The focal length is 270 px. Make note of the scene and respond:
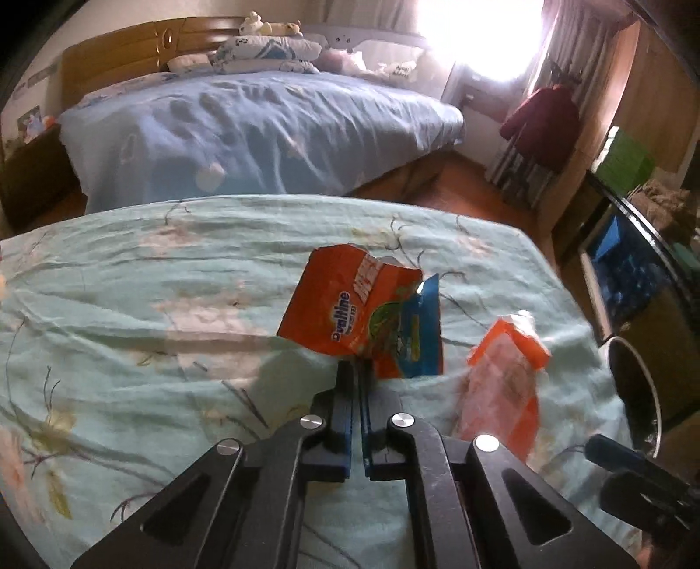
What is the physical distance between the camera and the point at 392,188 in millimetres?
856

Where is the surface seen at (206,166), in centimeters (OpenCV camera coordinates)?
(-15.6, -14.1, 22.9)

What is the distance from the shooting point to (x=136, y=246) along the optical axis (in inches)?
5.24

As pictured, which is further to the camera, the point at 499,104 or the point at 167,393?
the point at 499,104

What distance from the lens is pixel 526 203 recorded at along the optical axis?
1889mm

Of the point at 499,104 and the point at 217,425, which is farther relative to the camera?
the point at 499,104

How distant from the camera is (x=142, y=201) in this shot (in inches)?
7.25

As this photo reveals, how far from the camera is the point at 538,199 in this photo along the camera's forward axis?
1.80 meters

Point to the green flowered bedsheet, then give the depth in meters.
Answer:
[131, 307], 0.108 meters

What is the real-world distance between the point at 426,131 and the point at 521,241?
74.7 cm

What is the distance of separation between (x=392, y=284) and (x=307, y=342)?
0.128 ft

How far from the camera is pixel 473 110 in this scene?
68.89 inches

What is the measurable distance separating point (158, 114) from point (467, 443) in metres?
0.40

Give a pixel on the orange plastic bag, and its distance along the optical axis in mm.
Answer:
[503, 377], 99 mm

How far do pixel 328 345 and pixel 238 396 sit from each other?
0.04m

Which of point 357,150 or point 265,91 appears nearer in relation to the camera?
point 265,91

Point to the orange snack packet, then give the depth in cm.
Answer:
[350, 315], 10.1 cm

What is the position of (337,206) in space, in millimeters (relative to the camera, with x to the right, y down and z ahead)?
(-13, -72, 200)

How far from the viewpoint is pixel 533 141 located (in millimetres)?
1354

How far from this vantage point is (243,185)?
0.900ft
